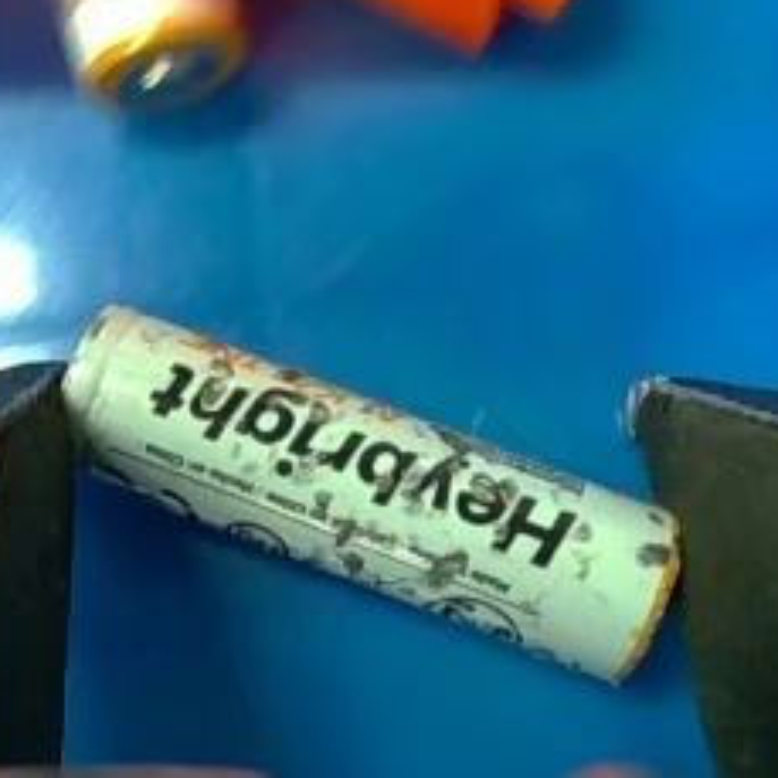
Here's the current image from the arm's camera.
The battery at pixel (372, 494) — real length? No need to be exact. Around 48 mm, longest side.
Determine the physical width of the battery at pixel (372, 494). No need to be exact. Best guess: 14 mm.
